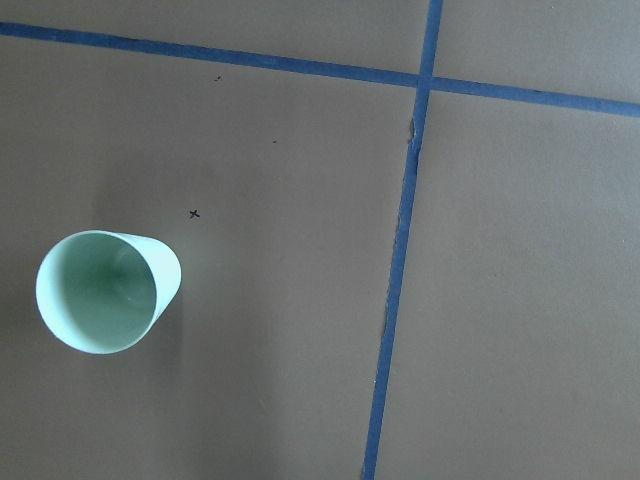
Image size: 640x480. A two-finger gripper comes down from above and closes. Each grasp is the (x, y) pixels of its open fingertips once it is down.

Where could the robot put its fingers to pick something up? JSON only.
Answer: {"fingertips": [[88, 223], [141, 347]]}

